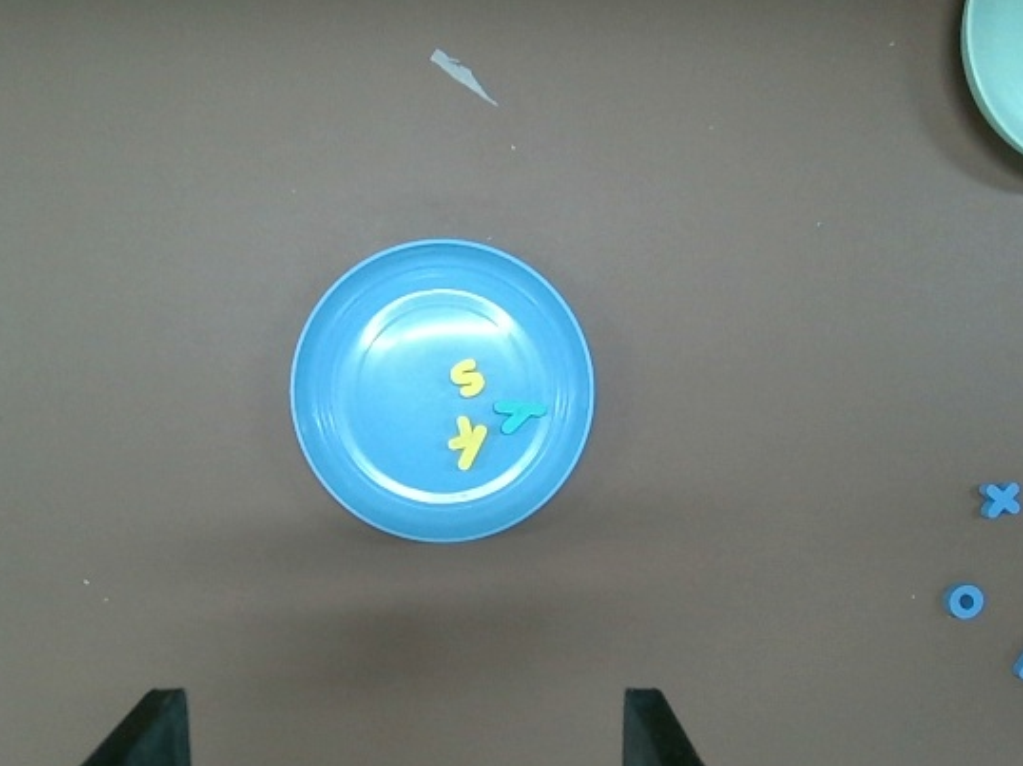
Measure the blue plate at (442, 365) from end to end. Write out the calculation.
Actual span ~ 19.6 cm
Opposite edges: (291, 390), (592, 390)
Apparent span = 592 - 291 = 301 px
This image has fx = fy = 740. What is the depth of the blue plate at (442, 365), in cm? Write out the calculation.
Depth = focal length * actual span / apparent span = 740 * 19.6 / 301 = 48.2 cm
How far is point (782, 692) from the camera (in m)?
0.527
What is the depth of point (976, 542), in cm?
52.5
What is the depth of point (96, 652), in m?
0.508
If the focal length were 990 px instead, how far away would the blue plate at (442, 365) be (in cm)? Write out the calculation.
Depth = focal length * actual span / apparent span = 990 * 19.6 / 301 = 64.5 cm
